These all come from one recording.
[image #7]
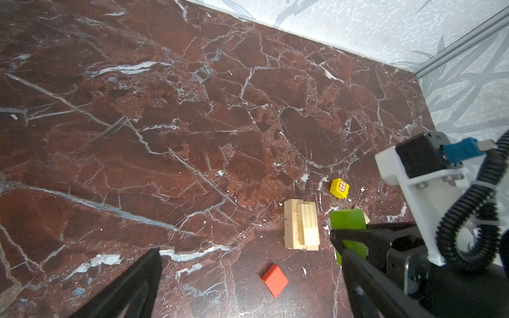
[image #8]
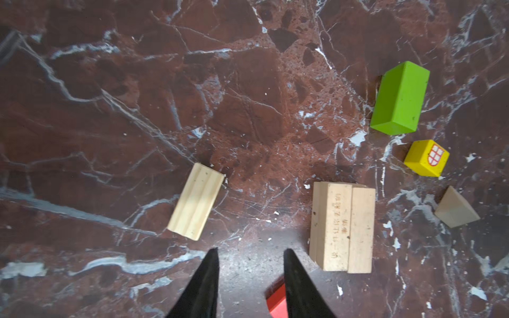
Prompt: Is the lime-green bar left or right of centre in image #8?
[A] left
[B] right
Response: [B]

